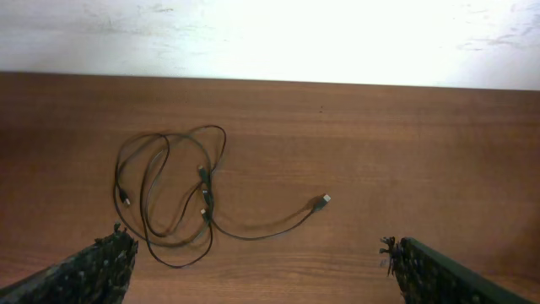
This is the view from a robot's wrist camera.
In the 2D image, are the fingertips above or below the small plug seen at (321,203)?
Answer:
below
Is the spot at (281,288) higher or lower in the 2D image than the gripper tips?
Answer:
lower
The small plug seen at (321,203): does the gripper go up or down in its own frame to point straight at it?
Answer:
down
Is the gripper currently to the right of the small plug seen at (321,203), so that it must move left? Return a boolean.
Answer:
false
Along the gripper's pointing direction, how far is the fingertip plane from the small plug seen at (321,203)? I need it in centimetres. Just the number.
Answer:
34.4
